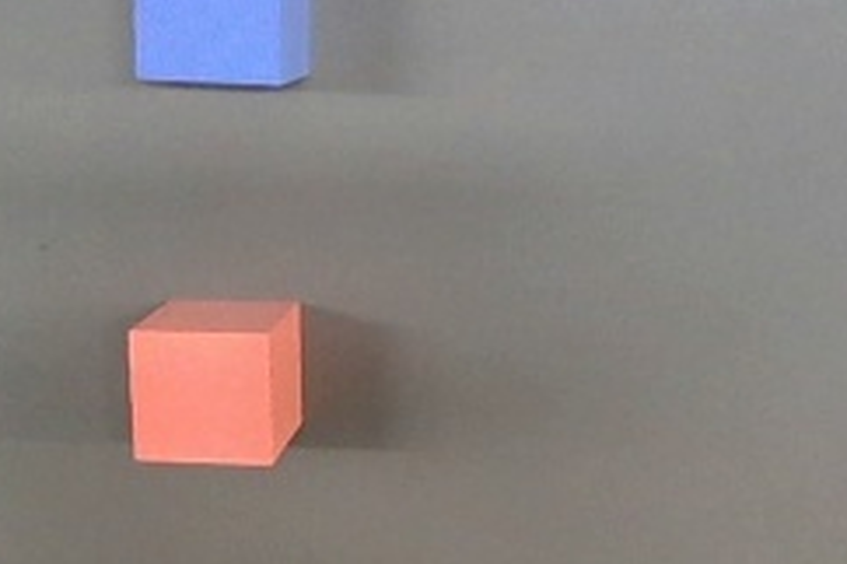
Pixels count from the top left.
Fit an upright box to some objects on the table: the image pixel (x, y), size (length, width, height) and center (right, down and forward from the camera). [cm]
orange cube: [215, 383], [7.1, 6.4, 6.1], [-8.8, 3.9, 63.3] cm

